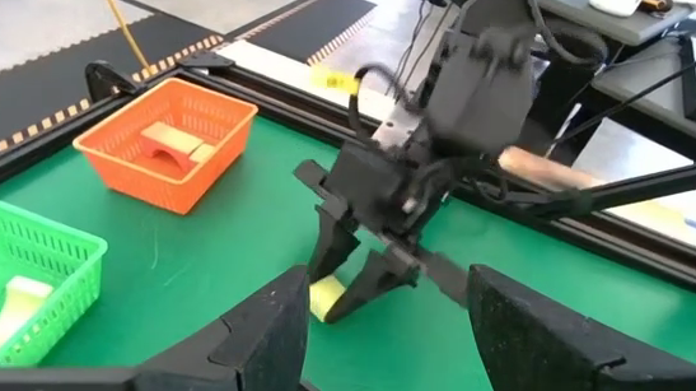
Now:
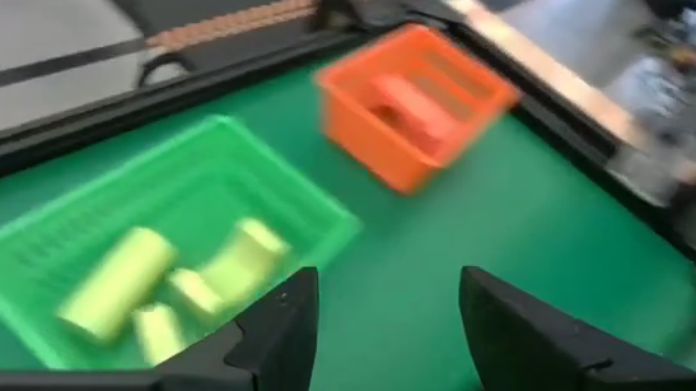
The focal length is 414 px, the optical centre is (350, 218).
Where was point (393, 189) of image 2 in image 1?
[175, 213]
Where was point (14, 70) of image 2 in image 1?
out of view
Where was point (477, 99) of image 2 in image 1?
[232, 121]
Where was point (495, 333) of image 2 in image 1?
on the gripper
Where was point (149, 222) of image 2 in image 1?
out of view
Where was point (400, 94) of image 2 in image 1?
[165, 137]
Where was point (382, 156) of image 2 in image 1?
[150, 189]
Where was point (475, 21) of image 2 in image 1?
[242, 59]
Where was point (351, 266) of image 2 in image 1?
[141, 283]
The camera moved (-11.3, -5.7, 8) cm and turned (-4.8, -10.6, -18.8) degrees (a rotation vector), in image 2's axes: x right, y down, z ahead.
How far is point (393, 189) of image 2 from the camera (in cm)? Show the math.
Same point in image 1: (175, 213)
Lens distortion: small
With the camera's turn undone = (175, 213) rotated by (4.8, 10.6, 18.8) degrees = (273, 138)
Shift in x = 273 − 393 = -120 px
Pixels from centre = 273 − 350 = -77 px
Depth = (focal length × move right − pixels from centre × move ahead) ÷ shift = (414 × (-11.3) − (-77) × 8) ÷ (-120) = (-4678.2 − (-616)) ÷ (-120) = -4062.2 ÷ (-120) = 33.9 cm
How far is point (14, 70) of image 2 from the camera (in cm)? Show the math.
Same point in image 1: out of view, so can't triangulate
Depth by eye ≈ 137.1 cm
